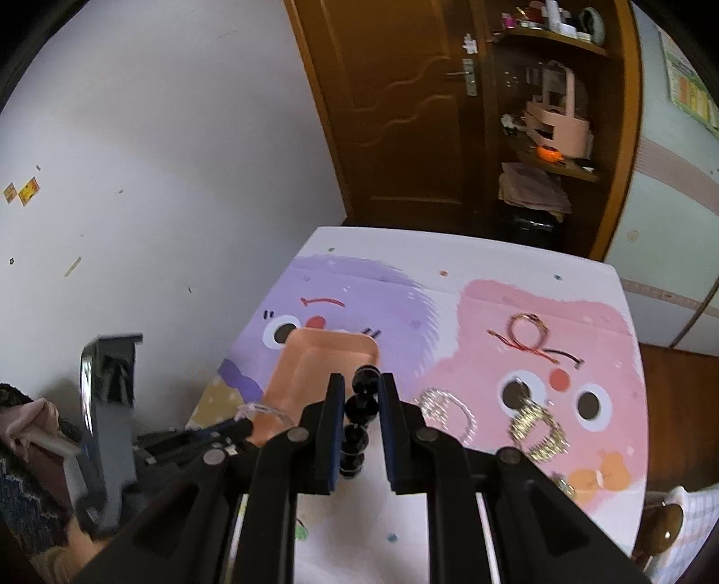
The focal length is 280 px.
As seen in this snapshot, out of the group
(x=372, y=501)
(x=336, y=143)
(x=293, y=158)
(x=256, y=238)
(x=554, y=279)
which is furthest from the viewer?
(x=336, y=143)

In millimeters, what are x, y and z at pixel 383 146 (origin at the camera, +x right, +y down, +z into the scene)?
(121, -867, 1279)

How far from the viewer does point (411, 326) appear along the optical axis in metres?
0.389

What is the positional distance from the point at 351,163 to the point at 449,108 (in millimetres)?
646

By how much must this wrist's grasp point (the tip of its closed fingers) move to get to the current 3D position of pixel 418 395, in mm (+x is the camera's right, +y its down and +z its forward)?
(70, 68, 192)

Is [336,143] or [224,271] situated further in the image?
[336,143]

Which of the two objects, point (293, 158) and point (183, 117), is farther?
point (293, 158)

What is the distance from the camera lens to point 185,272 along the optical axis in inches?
29.45

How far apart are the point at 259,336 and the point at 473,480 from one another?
1.373 ft

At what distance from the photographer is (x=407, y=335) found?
380 mm

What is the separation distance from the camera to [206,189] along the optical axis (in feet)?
2.468

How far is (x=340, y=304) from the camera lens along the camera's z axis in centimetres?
44.3

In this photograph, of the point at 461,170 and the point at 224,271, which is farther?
the point at 461,170

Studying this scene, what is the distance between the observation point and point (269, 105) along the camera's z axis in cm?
88.3

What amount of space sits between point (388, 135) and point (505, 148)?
0.602 metres

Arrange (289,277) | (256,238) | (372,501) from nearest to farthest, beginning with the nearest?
(372,501) < (289,277) < (256,238)

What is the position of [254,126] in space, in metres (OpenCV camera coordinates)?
(-0.418, -0.725, 0.854)

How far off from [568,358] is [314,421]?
370 mm

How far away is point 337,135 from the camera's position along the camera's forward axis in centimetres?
130.4

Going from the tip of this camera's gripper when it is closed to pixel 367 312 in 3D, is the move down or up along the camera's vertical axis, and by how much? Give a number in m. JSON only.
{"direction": "up", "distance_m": 0.031}

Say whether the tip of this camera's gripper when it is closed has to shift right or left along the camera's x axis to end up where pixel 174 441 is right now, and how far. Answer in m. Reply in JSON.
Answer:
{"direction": "left", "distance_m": 0.160}

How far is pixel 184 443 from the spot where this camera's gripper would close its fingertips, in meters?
0.180

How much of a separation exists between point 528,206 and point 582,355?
0.830m

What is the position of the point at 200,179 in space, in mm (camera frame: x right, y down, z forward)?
(-523, -424, 716)

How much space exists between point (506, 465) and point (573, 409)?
1.011 ft

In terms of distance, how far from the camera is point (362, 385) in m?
0.124

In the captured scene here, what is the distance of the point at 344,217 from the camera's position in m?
1.696
